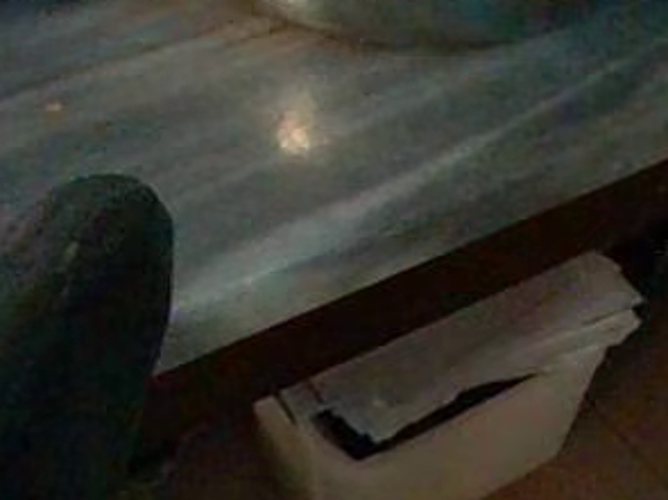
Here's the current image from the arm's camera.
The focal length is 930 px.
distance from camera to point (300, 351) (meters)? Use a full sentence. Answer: From where the picture was taken, point (300, 351) is about 0.202 meters away.
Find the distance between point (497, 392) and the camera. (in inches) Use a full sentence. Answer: The depth of point (497, 392) is 31.8 inches.
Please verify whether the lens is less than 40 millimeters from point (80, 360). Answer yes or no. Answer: no
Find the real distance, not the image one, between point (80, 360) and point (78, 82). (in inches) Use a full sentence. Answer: The distance of point (80, 360) from point (78, 82) is about 6.0 inches.
